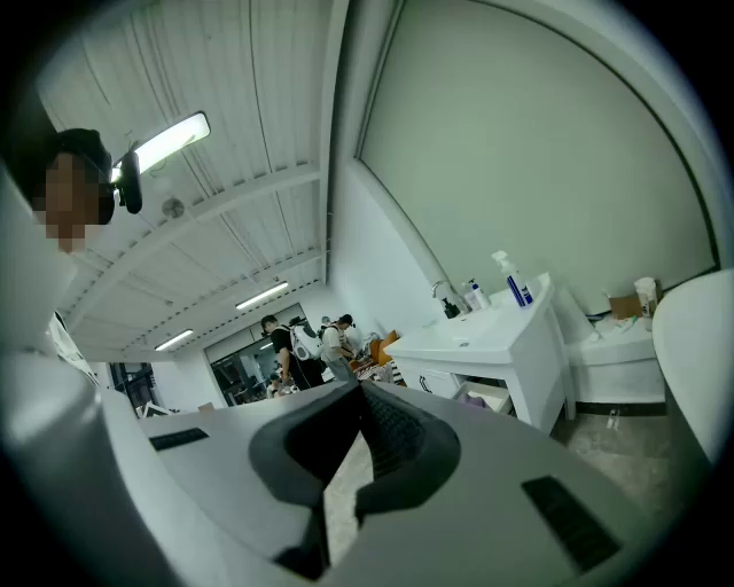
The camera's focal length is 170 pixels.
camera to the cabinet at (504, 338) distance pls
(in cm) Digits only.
43.5

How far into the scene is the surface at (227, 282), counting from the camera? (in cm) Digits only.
288.1

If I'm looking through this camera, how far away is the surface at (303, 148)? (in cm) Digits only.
151.3

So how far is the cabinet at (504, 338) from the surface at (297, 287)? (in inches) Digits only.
190.8

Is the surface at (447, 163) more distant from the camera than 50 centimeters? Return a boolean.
True

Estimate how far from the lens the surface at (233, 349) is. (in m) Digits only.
4.149

